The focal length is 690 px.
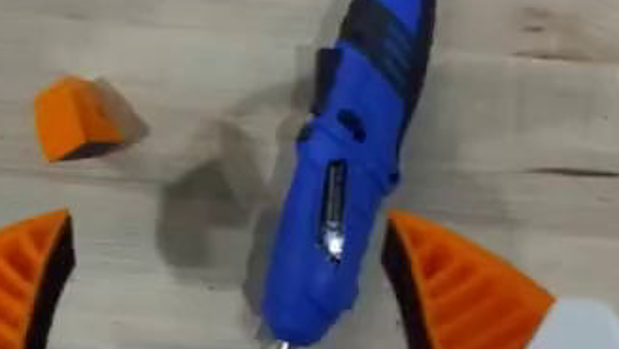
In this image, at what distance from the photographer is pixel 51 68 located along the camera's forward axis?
1.221ft

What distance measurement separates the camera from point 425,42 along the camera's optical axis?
0.359 metres

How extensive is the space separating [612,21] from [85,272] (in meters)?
0.319

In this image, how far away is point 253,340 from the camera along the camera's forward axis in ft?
1.285

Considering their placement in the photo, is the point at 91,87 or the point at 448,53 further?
the point at 448,53

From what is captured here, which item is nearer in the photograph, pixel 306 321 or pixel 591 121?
pixel 306 321

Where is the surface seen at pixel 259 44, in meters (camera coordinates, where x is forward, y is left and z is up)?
(0.381, 0.028, 0.072)

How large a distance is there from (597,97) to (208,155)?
212 millimetres

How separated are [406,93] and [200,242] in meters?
0.138

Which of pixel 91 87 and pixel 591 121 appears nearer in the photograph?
pixel 91 87

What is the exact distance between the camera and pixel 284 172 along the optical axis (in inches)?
15.24

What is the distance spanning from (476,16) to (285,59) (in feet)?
0.343

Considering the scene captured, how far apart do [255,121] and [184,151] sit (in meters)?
0.043

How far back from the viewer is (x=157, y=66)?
1.238 ft

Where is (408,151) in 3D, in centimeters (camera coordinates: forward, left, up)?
(39.2, -5.3, 1.2)

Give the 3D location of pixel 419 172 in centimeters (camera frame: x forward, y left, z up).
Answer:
(39.3, -5.9, 0.1)

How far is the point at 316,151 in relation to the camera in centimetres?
34.9

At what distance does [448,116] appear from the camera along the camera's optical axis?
1.288ft

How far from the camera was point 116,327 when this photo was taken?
38.4 centimetres

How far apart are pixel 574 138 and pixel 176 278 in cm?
23.1

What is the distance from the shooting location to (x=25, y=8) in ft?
1.210
